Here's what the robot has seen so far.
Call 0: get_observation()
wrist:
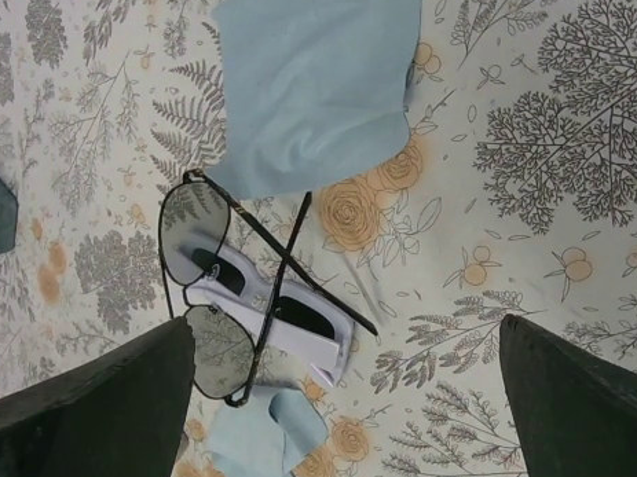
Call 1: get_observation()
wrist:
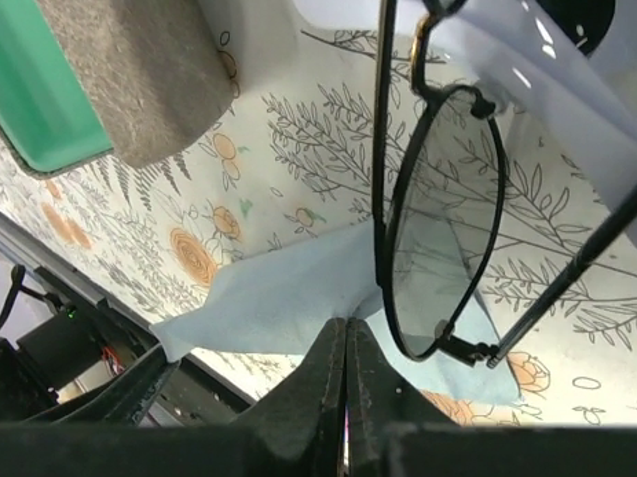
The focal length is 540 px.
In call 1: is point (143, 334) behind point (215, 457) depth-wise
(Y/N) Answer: Y
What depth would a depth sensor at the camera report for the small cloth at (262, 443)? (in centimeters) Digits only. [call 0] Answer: 36.3
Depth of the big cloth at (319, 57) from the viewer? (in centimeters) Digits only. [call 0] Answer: 28.7
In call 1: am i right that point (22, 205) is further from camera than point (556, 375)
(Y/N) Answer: Y
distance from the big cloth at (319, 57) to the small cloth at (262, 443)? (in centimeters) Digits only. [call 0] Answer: 25.0
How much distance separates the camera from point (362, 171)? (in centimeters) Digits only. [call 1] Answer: 16.5
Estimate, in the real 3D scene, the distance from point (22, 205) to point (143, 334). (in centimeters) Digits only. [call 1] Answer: 16.6
